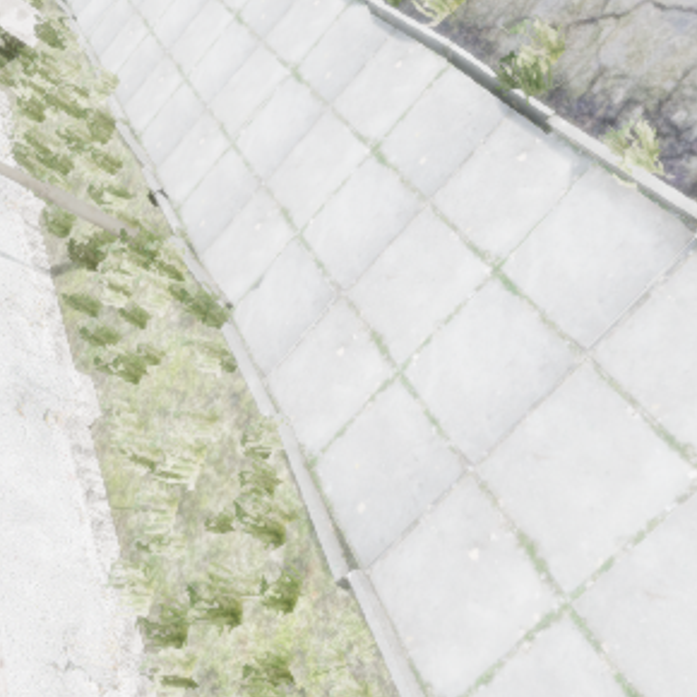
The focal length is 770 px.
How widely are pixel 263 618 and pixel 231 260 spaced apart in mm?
3413

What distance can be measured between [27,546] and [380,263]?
11.6ft

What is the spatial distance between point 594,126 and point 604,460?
236cm

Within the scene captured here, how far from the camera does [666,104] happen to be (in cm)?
492

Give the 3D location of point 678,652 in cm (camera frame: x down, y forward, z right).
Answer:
(145, 373, 159)

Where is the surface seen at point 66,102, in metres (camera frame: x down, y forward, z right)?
(-3.78, 11.65, -4.30)

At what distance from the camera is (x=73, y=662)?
559cm

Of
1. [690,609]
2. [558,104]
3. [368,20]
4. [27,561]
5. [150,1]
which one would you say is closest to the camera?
[690,609]

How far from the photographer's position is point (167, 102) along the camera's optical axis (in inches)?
384

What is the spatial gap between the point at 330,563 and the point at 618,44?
13.5ft

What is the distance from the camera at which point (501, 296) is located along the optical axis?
5.21 m

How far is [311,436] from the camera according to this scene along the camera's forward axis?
5877mm

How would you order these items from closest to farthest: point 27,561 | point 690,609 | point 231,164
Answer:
point 690,609 → point 27,561 → point 231,164

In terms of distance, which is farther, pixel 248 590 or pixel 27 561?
pixel 27 561

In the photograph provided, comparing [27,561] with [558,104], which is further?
[27,561]

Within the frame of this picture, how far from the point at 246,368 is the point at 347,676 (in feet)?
8.48

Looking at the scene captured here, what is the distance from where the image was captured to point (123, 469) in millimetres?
7286

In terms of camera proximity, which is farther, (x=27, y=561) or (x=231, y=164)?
(x=231, y=164)

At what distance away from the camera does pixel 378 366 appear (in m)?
5.70

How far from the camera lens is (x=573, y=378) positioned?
15.2 ft

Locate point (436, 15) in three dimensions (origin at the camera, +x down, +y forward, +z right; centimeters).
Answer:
(-304, 685, 80)

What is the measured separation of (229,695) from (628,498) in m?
3.10

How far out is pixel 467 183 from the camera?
5.81 metres
